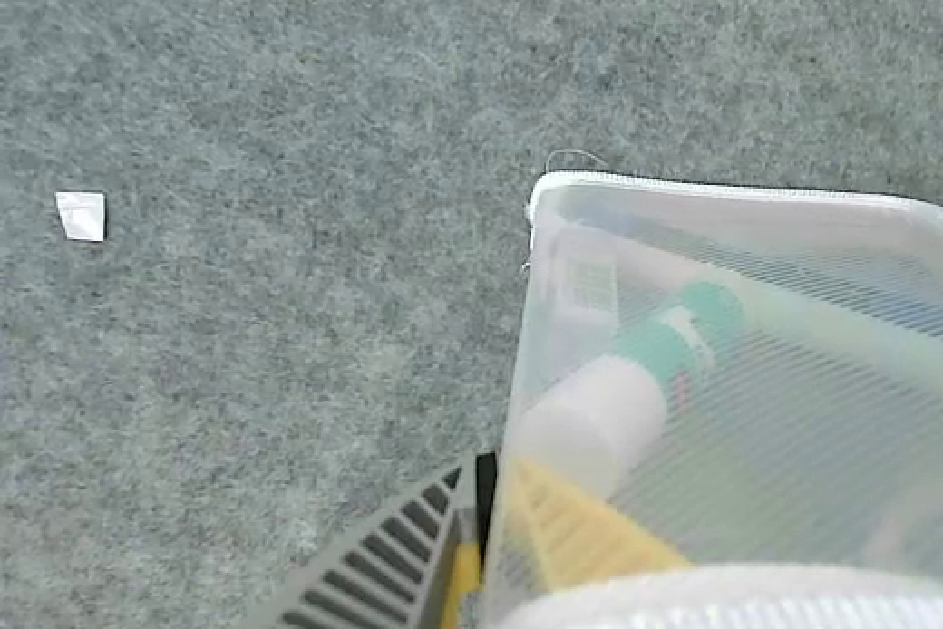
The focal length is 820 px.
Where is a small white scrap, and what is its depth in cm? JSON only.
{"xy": [80, 212], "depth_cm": 24.6}
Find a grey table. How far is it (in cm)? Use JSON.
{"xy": [271, 106], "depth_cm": 25.0}
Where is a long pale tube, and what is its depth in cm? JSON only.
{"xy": [869, 350], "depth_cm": 20.3}
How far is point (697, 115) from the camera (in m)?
0.265
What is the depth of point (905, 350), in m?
0.204
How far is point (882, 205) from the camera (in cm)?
24.2
